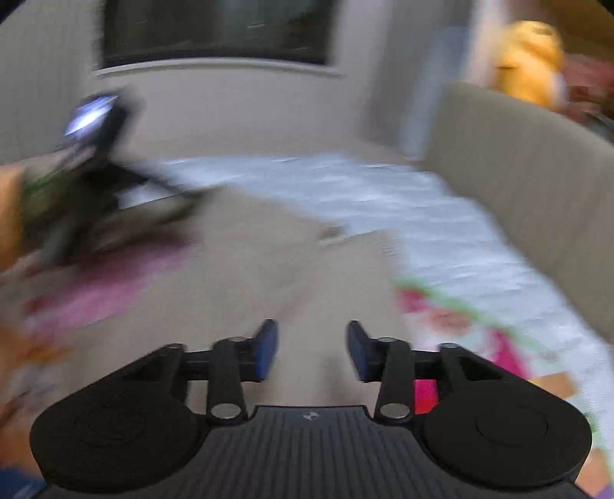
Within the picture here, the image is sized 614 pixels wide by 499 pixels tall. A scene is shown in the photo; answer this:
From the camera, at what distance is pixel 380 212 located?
46.0 centimetres

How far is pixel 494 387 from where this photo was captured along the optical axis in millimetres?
57

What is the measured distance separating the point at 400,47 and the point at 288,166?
4.188 feet

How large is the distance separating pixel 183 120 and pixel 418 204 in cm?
134.1

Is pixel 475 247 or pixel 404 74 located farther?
pixel 404 74

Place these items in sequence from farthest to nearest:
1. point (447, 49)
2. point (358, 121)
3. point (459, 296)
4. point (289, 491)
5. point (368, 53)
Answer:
1. point (358, 121)
2. point (368, 53)
3. point (447, 49)
4. point (459, 296)
5. point (289, 491)

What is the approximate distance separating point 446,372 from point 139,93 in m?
1.662

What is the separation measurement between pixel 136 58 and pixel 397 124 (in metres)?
1.486

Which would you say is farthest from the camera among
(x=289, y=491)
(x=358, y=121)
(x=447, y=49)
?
(x=358, y=121)

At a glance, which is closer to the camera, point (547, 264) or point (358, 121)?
point (547, 264)

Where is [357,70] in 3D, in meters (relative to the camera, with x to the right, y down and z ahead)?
(0.257, -1.051, 1.332)

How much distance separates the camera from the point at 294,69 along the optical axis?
4.177ft

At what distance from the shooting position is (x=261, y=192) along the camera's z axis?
1.325 feet

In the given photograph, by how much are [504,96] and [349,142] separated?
442mm

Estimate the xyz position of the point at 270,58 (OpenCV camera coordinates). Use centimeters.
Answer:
(-21.0, -103.7, 120.7)

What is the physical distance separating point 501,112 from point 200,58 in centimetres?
134.6

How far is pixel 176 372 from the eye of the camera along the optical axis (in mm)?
70

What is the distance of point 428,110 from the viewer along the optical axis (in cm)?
126.4

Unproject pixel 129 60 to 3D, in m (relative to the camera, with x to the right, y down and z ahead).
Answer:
(-0.918, -1.009, 0.964)

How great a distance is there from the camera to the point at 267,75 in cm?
126.7

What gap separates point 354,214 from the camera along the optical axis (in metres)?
0.432

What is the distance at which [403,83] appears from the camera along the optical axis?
4.276 feet

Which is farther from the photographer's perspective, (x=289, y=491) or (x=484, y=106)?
(x=484, y=106)
